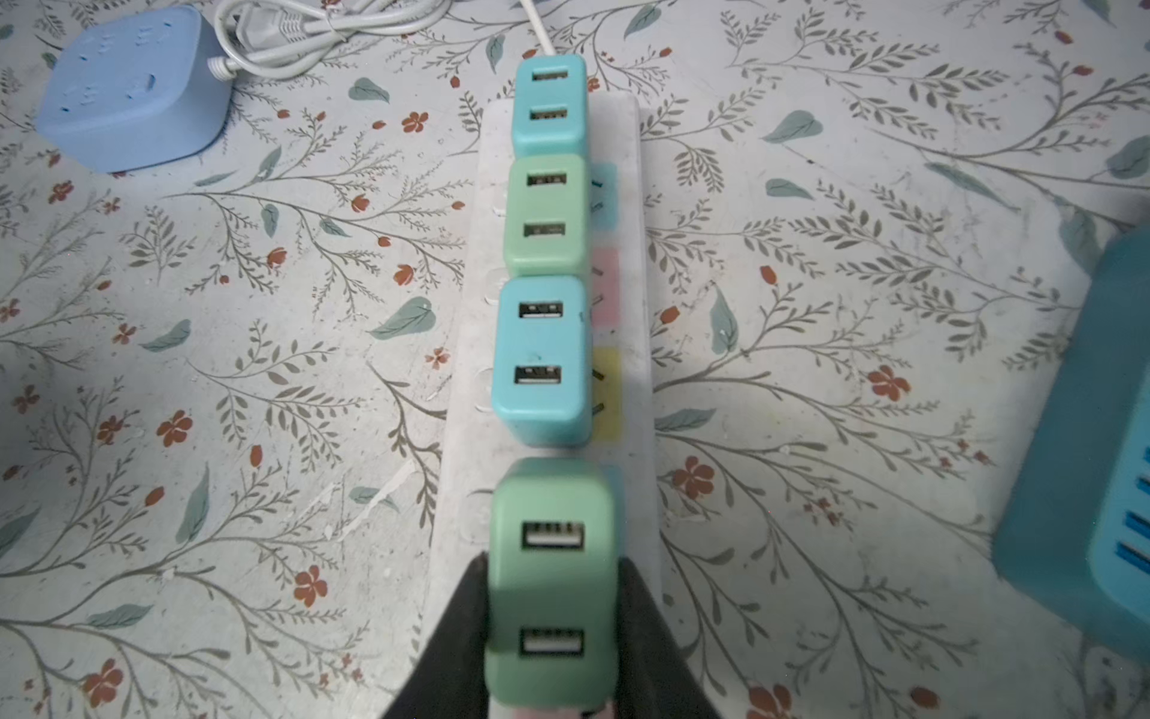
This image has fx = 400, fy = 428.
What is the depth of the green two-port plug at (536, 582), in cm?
7.7
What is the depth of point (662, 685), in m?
0.061
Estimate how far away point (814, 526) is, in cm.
15.5
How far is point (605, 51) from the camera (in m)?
0.251
